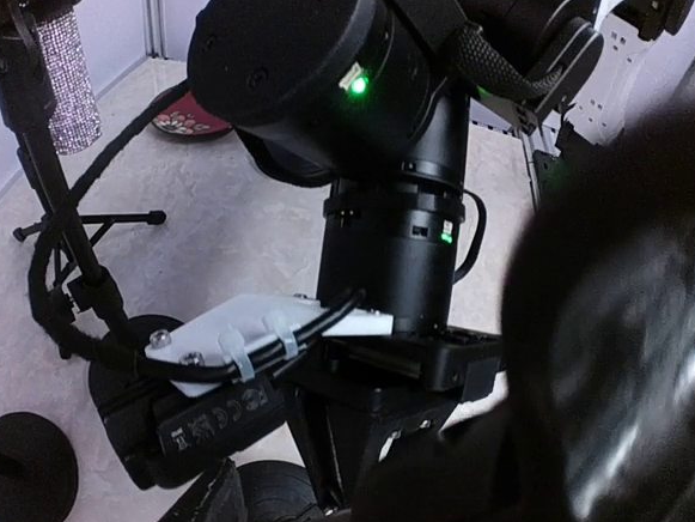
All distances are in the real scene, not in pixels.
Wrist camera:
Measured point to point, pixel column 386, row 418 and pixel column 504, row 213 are 460 mm apart.
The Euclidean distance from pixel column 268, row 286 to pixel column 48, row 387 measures 238 mm.
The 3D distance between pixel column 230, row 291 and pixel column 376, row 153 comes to 300 mm.
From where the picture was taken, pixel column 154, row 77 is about 641 mm away.
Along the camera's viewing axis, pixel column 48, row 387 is 305 mm out.
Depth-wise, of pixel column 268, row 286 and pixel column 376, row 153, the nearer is pixel column 376, row 153.
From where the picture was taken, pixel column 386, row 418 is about 140 mm away.
